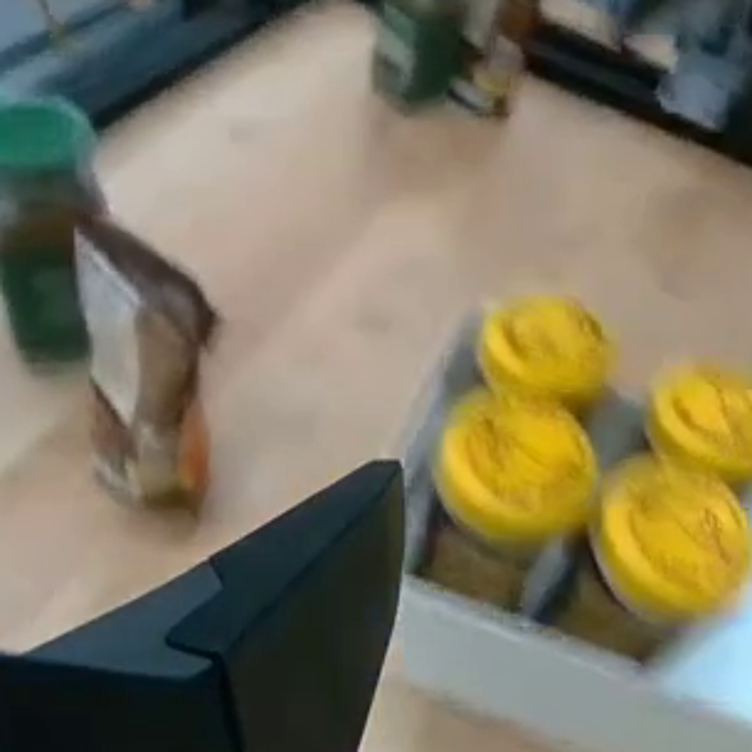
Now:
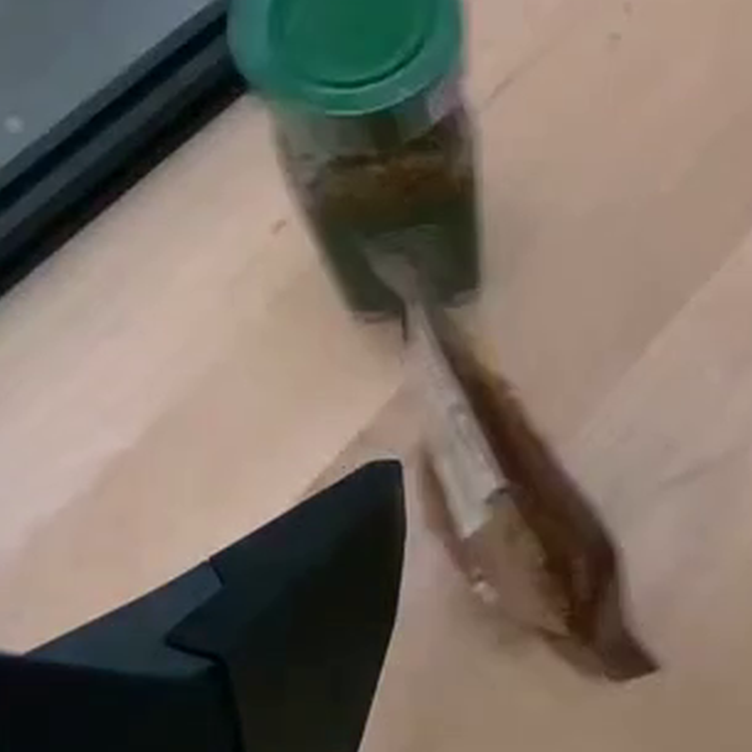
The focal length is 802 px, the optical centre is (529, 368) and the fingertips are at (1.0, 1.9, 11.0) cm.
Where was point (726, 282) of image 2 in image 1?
[290, 325]
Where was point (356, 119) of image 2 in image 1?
[32, 174]
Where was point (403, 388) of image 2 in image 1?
[57, 421]
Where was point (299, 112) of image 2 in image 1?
out of view
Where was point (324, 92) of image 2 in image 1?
[13, 160]
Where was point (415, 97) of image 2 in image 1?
[67, 162]
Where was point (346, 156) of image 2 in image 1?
[27, 203]
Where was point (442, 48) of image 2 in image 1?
[80, 140]
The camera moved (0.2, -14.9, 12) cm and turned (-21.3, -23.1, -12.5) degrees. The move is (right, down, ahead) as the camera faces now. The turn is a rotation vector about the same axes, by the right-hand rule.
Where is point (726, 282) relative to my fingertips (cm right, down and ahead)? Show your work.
Same point in image 1: (290, 325)
Lens distortion: small
Corrected for the turn = (290, 325) rotated by (21.3, 23.1, 12.5) degrees = (666, -9)
Disparity in y = -9 − 282 = -291 px
Pixels from centre = -9 − 368 = -377 px
Depth = (focal length × move down − pixels from centre × move ahead) / disparity = (802 × (-14.9) − (-377) × 12) / (-291) = (-11949.8 − (-4524)) / (-291) = -7425.8 / (-291) = 25.5 cm
Right of the camera = (x − centre x) × depth / focal length = (726 − 529) × 25.5 / 802 = 6.3 cm
Down from the camera = (y − centre y) × depth / focal length = (282 − 368) × 25.5 / 802 = -2.7 cm
Offset = (right, down, depth) − fingertips = (6.3, -2.7, 25.5) − (1.0, 1.9, 11.0) = (5.3, -4.6, 14.5) cm
Between the fingers? no
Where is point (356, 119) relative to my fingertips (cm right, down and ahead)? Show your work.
Same point in image 1: (32, 174)
Lens distortion: small
Corrected for the turn = (32, 174) rotated by (21.3, 23.1, 12.5) degrees = (442, -211)
Disparity in y = -211 − 119 = -330 px
Pixels from centre = -211 − 368 = -579 px
Depth = (focal length × move down − pixels from centre × move ahead) / disparity = (802 × (-14.9) − (-579) × 12) / (-330) = (-11949.8 − (-6948)) / (-330) = -5001.8 / (-330) = 15.2 cm
Right of the camera = (x − centre x) × depth / focal length = (356 − 529) × 15.2 / 802 = -3.3 cm
Down from the camera = (y − centre y) × depth / focal length = (119 − 368) × 15.2 / 802 = -4.7 cm
Offset = (right, down, depth) − fingertips = (-3.3, -4.7, 15.2) − (1.0, 1.9, 11.0) = (-4.3, -6.6, 4.2) cm
Between the fingers? no
